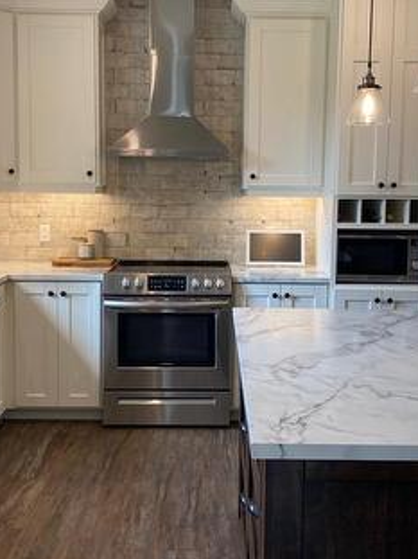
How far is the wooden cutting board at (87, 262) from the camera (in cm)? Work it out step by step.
Endpoints: (51, 262), (115, 263)
True size: about 40.4 cm
Apparent size = sqrt((115 - 51)^2 + (263 - 262)^2) = 64 px
Focal length: about 630 px
Distance = focal length * true size / apparent size = 630 * 40.4 / 64 = 397.7 cm
